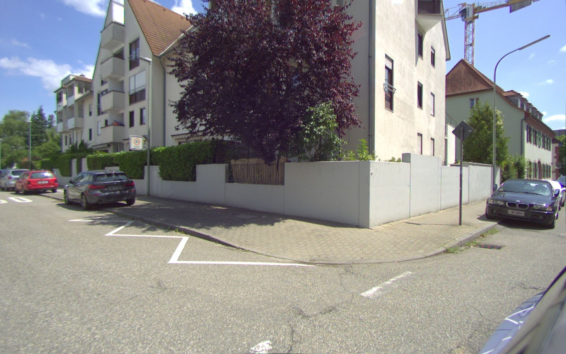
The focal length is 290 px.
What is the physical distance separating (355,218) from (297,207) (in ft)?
6.42

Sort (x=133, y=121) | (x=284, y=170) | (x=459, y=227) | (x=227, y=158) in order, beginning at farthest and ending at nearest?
(x=133, y=121) > (x=227, y=158) > (x=284, y=170) > (x=459, y=227)

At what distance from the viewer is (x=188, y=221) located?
8.08 metres

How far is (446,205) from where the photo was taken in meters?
11.7

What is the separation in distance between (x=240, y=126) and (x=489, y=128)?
17.6 metres

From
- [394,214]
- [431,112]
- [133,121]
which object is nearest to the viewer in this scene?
[394,214]

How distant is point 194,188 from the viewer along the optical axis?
42.0 feet

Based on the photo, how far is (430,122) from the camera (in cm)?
1724

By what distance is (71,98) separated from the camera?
34.9 metres

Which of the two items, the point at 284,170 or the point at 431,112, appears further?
the point at 431,112

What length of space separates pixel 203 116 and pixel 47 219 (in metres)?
5.50

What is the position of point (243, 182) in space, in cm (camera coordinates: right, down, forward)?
(-135, 32, 1094)

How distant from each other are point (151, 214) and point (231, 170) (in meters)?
3.27

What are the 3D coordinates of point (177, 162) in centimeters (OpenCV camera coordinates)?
(-461, -47, 1334)

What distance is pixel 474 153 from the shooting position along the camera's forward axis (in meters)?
19.2

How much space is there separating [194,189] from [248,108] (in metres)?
5.32

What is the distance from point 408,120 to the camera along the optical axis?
14.2m

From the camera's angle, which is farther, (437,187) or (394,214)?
(437,187)

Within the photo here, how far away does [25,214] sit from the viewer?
9.87 m

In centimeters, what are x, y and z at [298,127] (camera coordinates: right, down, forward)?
(53, -123, 815)

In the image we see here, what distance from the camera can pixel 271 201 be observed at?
981cm

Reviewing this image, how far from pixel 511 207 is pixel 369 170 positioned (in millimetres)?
5071

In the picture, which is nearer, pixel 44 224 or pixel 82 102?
pixel 44 224
